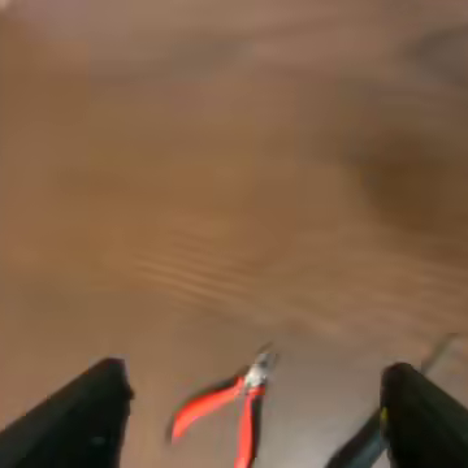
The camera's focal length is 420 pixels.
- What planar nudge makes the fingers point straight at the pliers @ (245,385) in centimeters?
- 1.0 cm left and 18.1 cm down should do it.
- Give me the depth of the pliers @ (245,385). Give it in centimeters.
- The depth is 33.3 cm.
